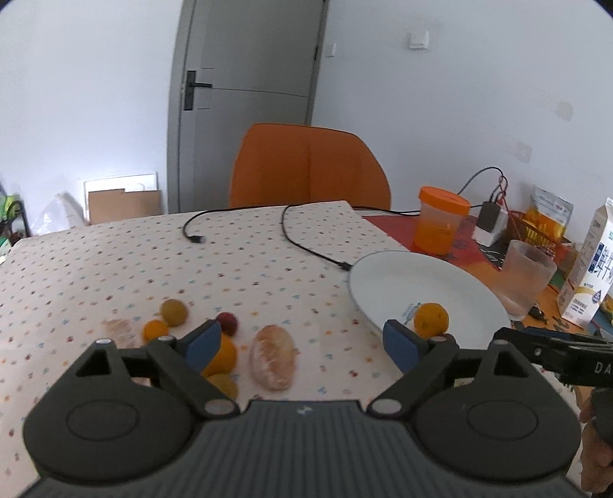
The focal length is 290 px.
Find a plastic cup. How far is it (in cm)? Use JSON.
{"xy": [526, 272], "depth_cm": 29.0}
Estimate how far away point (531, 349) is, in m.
0.13
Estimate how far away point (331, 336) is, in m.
0.27
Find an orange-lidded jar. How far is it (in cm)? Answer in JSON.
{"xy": [443, 208], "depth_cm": 43.2}
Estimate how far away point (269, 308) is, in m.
0.29
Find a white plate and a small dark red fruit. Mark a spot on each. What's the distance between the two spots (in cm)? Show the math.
White plate: pixel (388, 280), depth ≈ 34.3 cm
Small dark red fruit: pixel (226, 318), depth ≈ 24.6 cm
Gap across the image ≈ 17.6 cm
Depth gap = 34.3 − 24.6 = 9.7 cm
Straight-line distance = √(gap across the image² + depth gap²) = √(17.6² + 9.7²) = 20.1 cm
